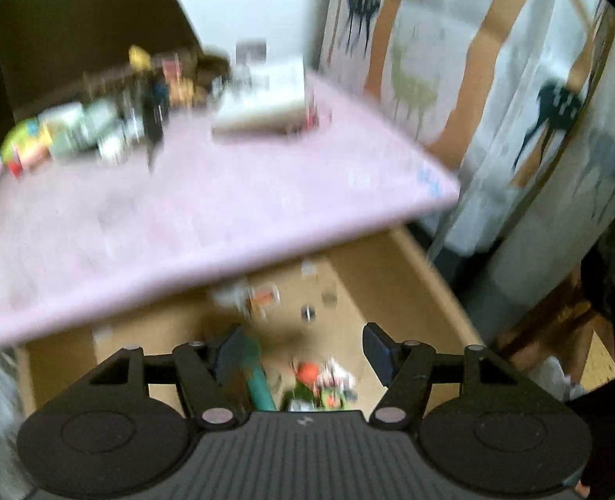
- Straight-line distance, the point at 443,321 to the point at 399,305?
(1) 5.9 centimetres (2) 3.5 centimetres (3) 2.1 centimetres
- (1) 5.9 centimetres
- Straight-line distance, the point at 396,13 to the point at 134,275?
(1) 33.0 centimetres (2) 20.0 centimetres
- (1) 33.0 centimetres
- Straight-line distance, the point at 297,159 to the point at 330,125?
(1) 14.6 centimetres (2) 4.1 centimetres (3) 7.7 centimetres (4) 2.2 centimetres
- (3) 7.7 centimetres
- Range to the point at 399,305?
(1) 55.1 centimetres (2) 27.9 centimetres
- (2) 27.9 centimetres
- Give me the range from the camera to the point at 386,147.
(1) 27.2 centimetres (2) 71.6 centimetres (3) 44.1 centimetres (4) 116.3 centimetres
- (1) 27.2 centimetres
- The point at 330,125 and the point at 443,321: which one is nearer to the camera?
(1) the point at 330,125 (2) the point at 443,321
- (2) the point at 443,321
- Need the closer of the point at 134,275 and the point at 396,13 to the camera.
(1) the point at 396,13 (2) the point at 134,275
- (2) the point at 134,275
